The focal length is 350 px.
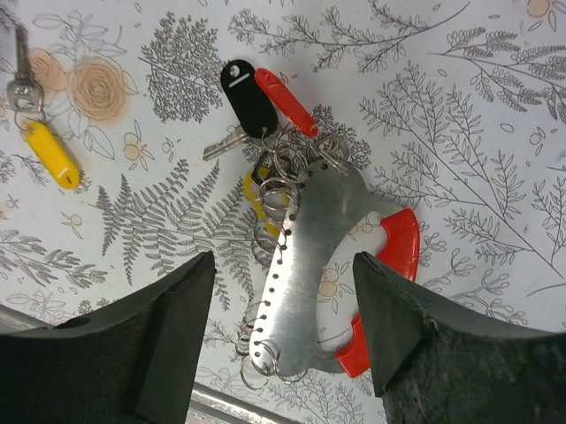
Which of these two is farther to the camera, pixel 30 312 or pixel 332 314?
pixel 30 312

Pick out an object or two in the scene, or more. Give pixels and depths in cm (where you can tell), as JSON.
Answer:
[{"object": "perforated silver plate", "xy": [310, 220], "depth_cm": 21.7}, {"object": "red tag", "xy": [288, 102], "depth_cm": 19.7}, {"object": "keyring", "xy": [402, 256]}, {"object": "black tag", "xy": [248, 98], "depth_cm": 20.4}, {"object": "plain silver key", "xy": [225, 145], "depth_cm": 21.4}]

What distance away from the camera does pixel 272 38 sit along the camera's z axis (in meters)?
0.198

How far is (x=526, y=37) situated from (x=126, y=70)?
0.229 m

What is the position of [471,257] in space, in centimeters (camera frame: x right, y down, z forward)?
(11.3, 2.5, 21.0)

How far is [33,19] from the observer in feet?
0.705

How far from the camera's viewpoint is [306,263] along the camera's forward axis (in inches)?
8.80

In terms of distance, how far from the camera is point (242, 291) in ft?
0.773

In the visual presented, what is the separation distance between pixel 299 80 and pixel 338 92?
2.4 cm

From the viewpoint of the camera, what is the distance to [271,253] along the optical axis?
0.227m

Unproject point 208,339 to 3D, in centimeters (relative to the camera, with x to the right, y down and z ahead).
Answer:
(-5.6, 8.9, 24.7)

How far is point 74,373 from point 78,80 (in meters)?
0.223

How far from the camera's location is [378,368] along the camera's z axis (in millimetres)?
114

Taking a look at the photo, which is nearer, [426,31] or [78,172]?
[426,31]

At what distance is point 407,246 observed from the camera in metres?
0.210

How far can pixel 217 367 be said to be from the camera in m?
0.252

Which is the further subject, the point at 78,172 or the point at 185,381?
the point at 78,172

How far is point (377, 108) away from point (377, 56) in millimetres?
28
